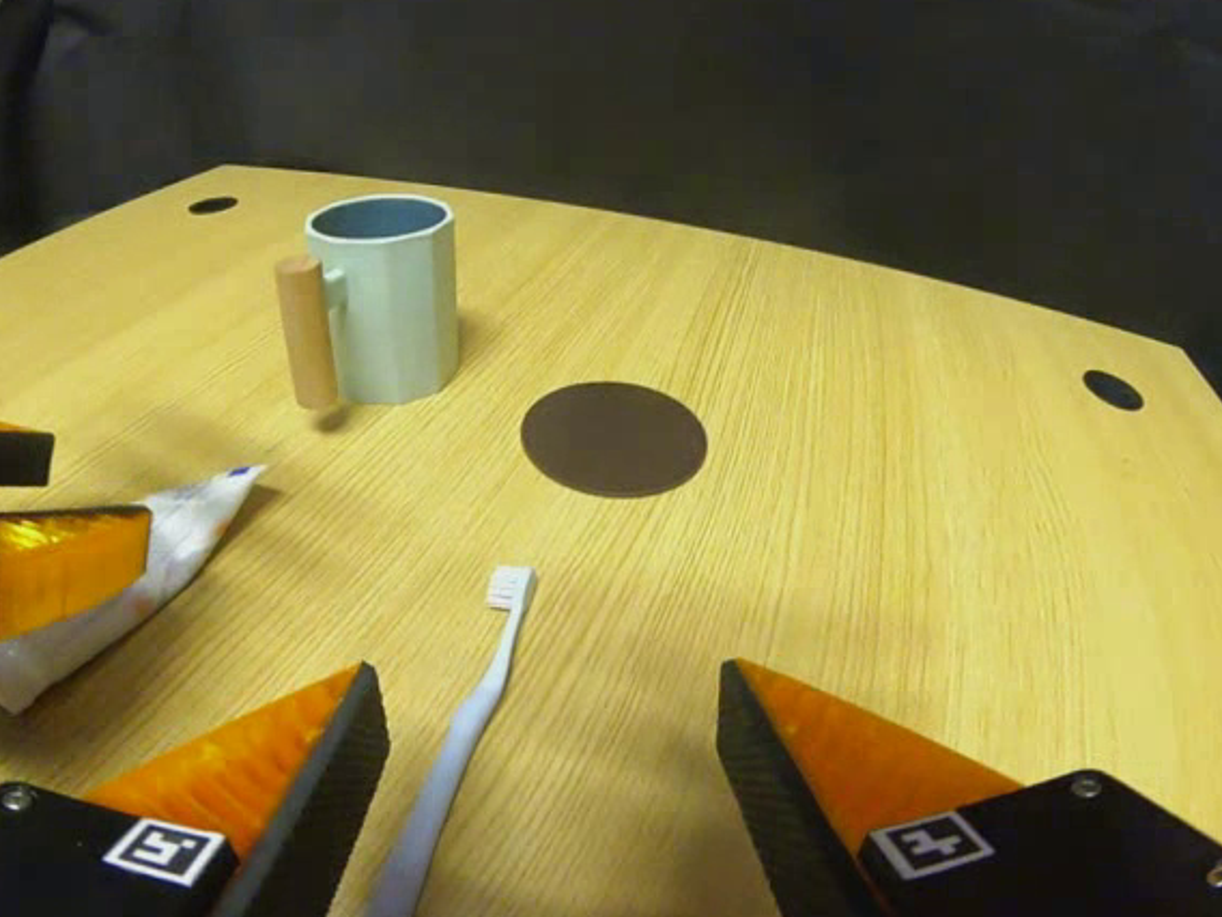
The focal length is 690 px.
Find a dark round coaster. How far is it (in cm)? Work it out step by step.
Position in the image: (616, 442)
Edge pixels: (521, 439), (704, 439)
Size in pixels = 704 − 521 = 183 px
True size ≈ 8.7 cm
Depth = focal length × true size ÷ size in pixels = 690 × 8.7 ÷ 183 = 32.8 cm
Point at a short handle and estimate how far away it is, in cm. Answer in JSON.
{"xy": [302, 274], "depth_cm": 27.6}
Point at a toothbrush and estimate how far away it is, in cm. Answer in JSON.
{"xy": [396, 894], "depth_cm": 13.5}
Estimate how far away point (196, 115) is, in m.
0.814
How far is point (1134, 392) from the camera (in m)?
0.366
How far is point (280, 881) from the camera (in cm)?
6.8
